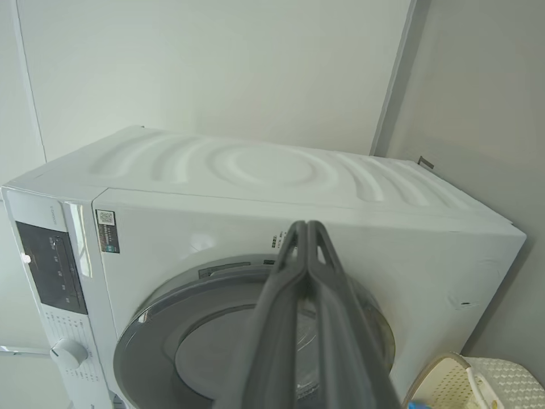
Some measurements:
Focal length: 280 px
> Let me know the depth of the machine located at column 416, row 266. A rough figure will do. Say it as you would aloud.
Forty-three centimetres
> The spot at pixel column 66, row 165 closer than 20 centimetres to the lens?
No
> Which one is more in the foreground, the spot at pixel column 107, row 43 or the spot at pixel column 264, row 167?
The spot at pixel column 264, row 167
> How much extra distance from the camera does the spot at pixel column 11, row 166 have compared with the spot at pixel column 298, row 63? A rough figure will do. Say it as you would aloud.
Fifteen centimetres
